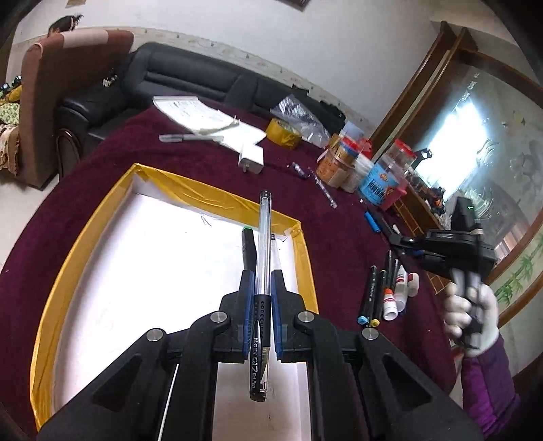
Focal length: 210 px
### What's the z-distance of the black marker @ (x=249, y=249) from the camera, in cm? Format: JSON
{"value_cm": 24.5}

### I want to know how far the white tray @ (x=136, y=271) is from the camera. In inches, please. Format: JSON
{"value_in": 6.7}

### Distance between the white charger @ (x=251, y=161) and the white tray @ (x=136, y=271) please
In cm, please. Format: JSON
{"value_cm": 28.5}

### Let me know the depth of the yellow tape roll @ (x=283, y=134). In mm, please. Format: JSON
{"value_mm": 561}

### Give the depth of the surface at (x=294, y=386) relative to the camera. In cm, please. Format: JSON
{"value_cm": 15.9}

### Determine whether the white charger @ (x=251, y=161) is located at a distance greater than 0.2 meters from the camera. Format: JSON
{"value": true}

